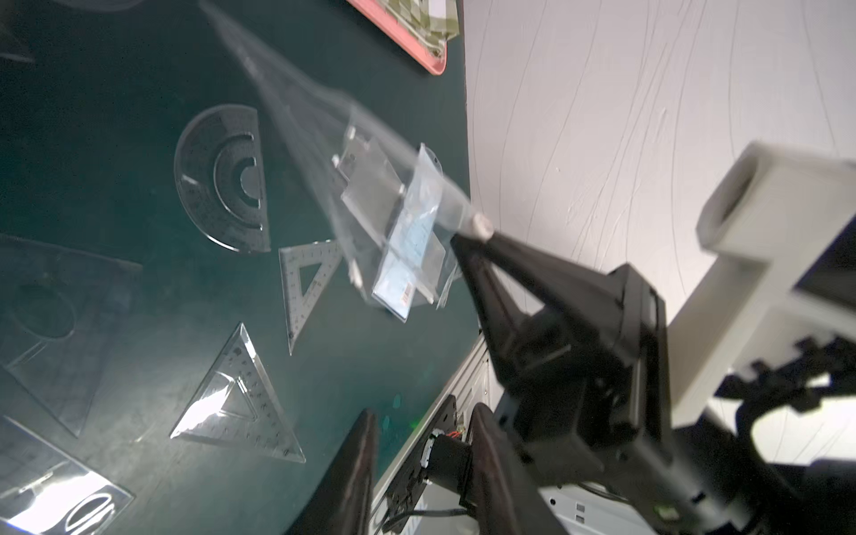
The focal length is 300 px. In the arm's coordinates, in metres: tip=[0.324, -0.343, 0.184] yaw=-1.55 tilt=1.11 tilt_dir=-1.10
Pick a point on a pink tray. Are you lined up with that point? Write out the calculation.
Pink tray: pixel (397, 28)
Where the gripper would land, going straight down: (171, 339)
Offset right in the picture ≈ 0.218 m
Offset up in the picture ≈ 0.277 m
Picture right, in the arm's axes = (cos(yaw), sin(yaw)) = (cos(-1.55), sin(-1.55)) = (0.021, -1.000)
Picture up, in the arm's axes = (-sin(yaw), cos(yaw)) = (1.000, 0.021)
Move = offset right × picture right + offset up × picture up = 0.218 × (0.021, -1.000) + 0.277 × (1.000, 0.021) = (0.282, -0.212) m
Target = tip + move = (0.324, -0.343) + (0.282, -0.212) = (0.606, -0.555) m
Length of the move = √(0.282² + (-0.212)²) = 0.353 m
Lined up (within 0.02 m)? 0.353 ≥ 0.02, so no
